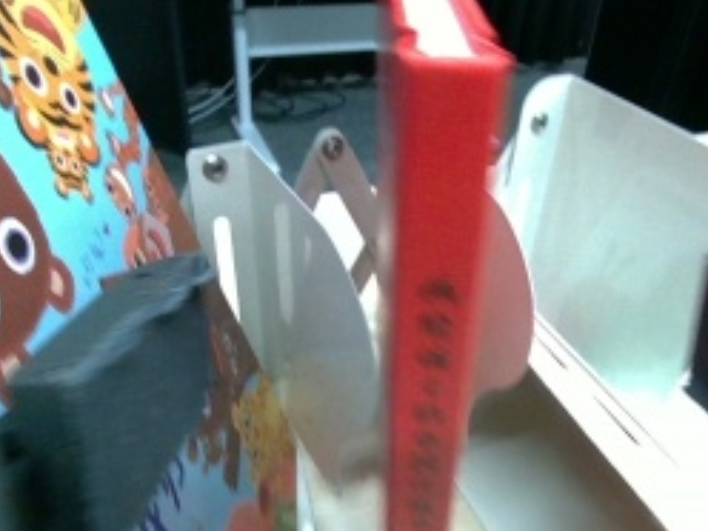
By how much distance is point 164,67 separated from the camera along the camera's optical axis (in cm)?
153.1

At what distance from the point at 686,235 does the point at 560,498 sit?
143mm

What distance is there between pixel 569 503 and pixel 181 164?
5.781 feet

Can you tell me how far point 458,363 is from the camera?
7.7cm

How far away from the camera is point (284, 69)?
7.687ft

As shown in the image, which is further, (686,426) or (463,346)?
(686,426)

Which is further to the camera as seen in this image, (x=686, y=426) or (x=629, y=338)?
(x=686, y=426)

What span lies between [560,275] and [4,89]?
247 mm

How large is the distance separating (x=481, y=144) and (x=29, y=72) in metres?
0.128

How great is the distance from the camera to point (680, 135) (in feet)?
0.716

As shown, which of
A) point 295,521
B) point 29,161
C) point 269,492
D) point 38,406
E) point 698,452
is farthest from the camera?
point 698,452

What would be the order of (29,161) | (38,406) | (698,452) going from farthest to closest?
1. (698,452)
2. (29,161)
3. (38,406)

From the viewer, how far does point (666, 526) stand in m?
0.166

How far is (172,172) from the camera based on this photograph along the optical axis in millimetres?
1856

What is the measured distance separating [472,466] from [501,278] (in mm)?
135

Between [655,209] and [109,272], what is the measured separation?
0.197 meters

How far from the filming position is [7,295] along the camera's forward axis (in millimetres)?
124

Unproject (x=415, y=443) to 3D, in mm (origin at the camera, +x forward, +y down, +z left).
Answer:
(90, 26, -9)

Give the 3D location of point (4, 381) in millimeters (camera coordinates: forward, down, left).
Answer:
(118, 21, 64)

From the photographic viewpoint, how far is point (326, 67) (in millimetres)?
2418

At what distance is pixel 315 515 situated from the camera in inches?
11.30

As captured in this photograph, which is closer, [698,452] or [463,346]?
[463,346]

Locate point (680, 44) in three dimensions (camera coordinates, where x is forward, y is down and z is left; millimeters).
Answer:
(1588, -597, -882)
